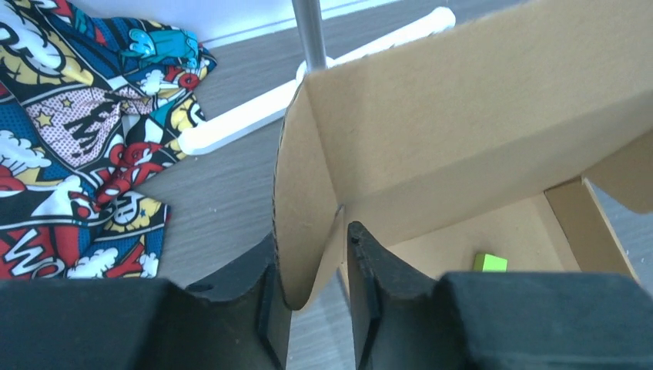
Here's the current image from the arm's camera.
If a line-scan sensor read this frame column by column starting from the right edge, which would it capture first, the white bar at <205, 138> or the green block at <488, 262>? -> the green block
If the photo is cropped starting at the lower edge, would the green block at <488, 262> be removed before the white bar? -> yes
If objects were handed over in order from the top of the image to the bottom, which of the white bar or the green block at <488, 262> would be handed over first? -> the white bar
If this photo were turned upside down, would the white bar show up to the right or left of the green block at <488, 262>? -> right
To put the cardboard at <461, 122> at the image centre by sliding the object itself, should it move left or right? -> left
